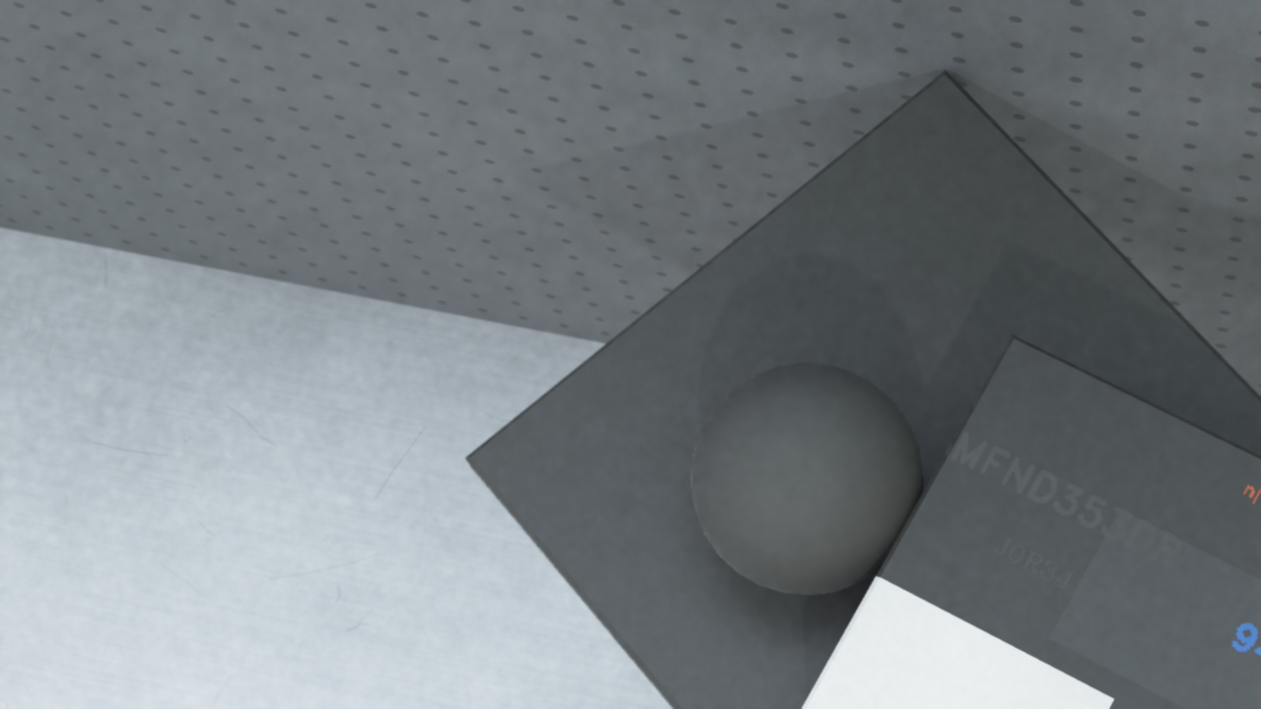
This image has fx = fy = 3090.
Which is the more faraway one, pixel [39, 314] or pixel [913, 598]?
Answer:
Pixel [39, 314]
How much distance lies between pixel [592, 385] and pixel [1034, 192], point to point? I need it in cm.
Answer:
Around 8.8 centimetres
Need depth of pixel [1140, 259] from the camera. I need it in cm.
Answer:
Around 64.3 centimetres
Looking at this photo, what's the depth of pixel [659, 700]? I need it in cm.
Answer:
Around 75.8 centimetres
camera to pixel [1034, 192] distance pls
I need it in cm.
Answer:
Around 56.2 centimetres
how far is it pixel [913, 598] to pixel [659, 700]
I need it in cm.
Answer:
Around 25.3 centimetres
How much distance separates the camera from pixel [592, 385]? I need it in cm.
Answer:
Around 56.1 centimetres
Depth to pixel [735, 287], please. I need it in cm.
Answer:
Around 56.4 centimetres
